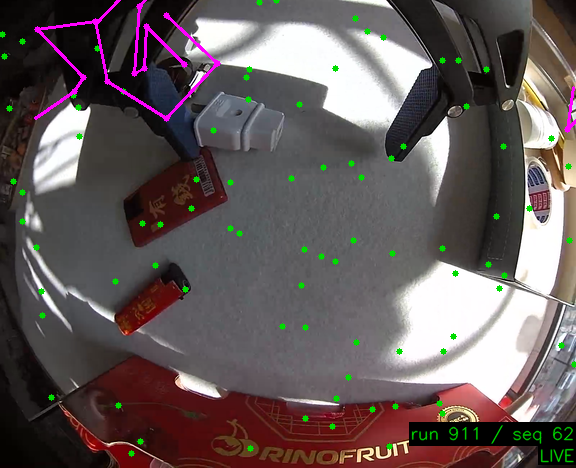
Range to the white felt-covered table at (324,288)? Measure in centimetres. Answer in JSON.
{"answer_cm": 10.2}
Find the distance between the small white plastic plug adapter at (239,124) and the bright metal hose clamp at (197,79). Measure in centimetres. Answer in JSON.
{"answer_cm": 6.3}
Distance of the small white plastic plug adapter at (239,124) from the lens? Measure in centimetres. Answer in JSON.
{"answer_cm": 8.8}
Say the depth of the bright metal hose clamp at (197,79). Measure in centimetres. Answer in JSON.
{"answer_cm": 10.8}
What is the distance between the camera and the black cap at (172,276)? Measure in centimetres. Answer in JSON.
{"answer_cm": 9.9}
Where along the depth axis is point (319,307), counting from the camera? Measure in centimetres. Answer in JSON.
{"answer_cm": 10.2}
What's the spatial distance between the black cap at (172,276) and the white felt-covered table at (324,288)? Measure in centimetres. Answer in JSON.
{"answer_cm": 7.7}
